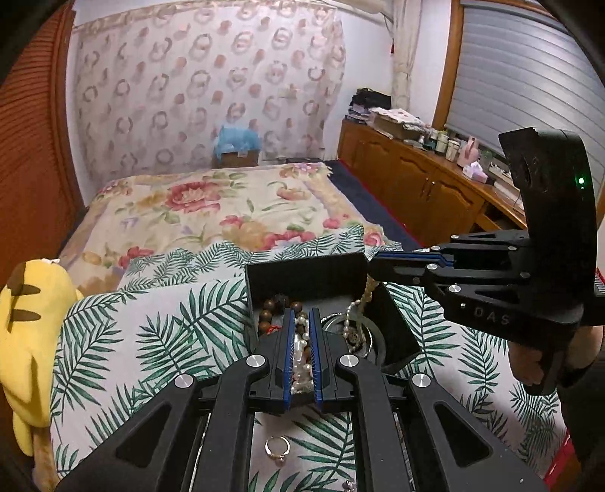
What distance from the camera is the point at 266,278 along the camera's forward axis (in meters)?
0.23

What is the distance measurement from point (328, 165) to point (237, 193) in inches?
25.86

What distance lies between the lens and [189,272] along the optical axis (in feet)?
1.88

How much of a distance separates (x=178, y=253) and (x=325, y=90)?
1857 millimetres

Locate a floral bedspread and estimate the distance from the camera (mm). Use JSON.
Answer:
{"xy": [212, 212], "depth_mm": 871}

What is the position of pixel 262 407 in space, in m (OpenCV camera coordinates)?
(-0.014, 0.051, 0.066)

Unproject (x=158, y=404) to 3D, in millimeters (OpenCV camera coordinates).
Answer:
(-44, 45, 51)

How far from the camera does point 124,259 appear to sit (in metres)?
0.60

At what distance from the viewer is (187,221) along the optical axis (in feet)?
2.65

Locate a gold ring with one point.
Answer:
(278,449)

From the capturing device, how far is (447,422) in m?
0.05

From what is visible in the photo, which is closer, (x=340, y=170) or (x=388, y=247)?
(x=388, y=247)

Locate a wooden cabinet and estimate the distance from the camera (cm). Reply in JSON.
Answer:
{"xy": [424, 189], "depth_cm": 132.0}

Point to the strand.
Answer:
(359, 310)

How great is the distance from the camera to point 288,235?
79.8 centimetres

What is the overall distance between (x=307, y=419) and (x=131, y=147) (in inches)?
82.42

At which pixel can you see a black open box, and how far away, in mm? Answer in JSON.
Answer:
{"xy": [303, 271], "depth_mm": 237}

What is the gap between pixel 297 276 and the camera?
238 millimetres

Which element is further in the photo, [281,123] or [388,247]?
[281,123]

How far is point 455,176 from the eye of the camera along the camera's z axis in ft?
3.56

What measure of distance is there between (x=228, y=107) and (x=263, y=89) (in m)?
0.32

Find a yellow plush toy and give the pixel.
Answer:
(27,341)

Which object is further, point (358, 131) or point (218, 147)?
point (358, 131)
